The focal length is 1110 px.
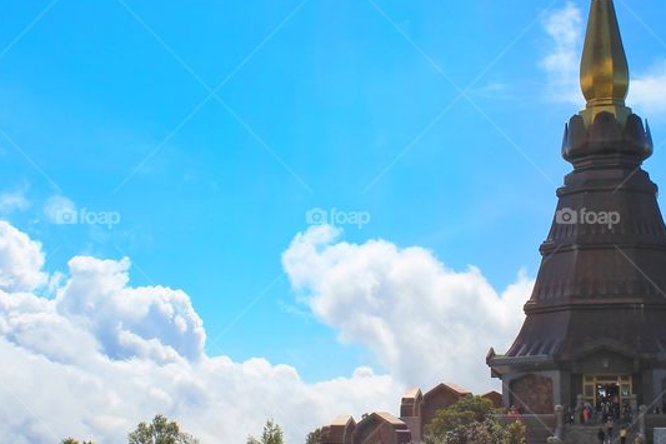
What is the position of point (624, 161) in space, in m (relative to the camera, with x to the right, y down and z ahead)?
(13.56, -2.79, 51.91)

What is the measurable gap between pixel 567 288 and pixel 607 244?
2.75 meters

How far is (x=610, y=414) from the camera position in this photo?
4359cm

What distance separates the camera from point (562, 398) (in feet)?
151

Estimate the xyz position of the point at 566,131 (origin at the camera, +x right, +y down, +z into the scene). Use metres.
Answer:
(11.20, -4.31, 53.43)

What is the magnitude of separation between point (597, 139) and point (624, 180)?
2.36 meters

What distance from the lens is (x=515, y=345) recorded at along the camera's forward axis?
49.1m

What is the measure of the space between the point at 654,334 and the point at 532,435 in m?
8.08

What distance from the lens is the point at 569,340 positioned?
47186 millimetres

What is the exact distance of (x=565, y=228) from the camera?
168ft

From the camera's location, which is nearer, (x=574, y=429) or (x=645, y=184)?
(x=574, y=429)

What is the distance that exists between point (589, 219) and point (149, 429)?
3281 centimetres

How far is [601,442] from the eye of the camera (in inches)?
1583

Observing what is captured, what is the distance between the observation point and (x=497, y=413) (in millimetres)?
42980

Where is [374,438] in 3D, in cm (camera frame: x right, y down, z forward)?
(195, 1024, 5232)

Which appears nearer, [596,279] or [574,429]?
[574,429]

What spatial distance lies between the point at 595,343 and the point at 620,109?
12.8 meters

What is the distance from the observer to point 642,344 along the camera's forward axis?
46204 mm

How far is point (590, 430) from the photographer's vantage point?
4112 cm

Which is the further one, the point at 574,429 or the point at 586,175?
the point at 586,175

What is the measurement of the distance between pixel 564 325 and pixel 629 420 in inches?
241
